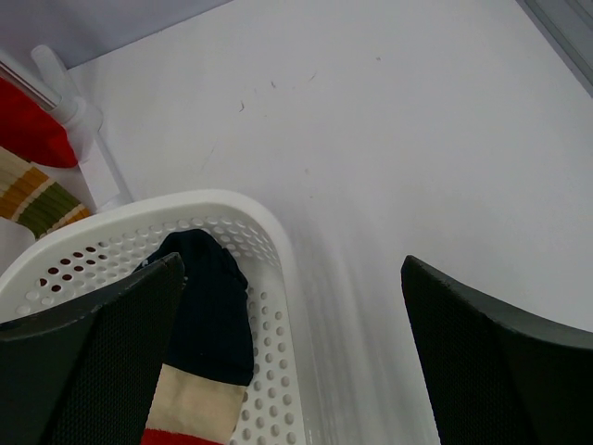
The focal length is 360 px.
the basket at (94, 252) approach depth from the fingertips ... 78 mm
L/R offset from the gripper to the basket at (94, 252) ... 155 mm left
